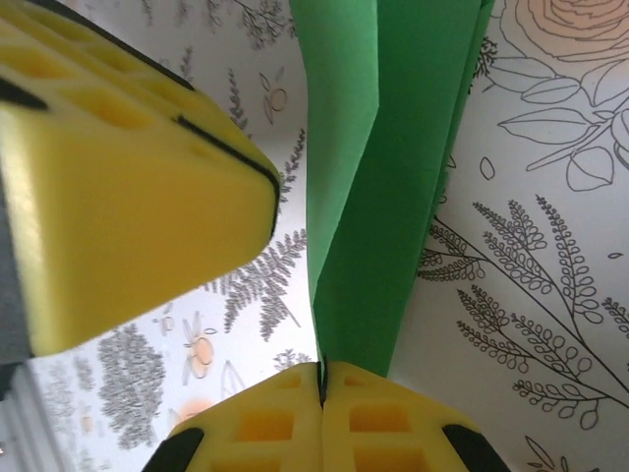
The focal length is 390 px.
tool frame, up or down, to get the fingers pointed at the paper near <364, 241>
up
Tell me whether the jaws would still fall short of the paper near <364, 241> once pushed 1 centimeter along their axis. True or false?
true
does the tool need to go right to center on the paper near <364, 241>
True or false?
true
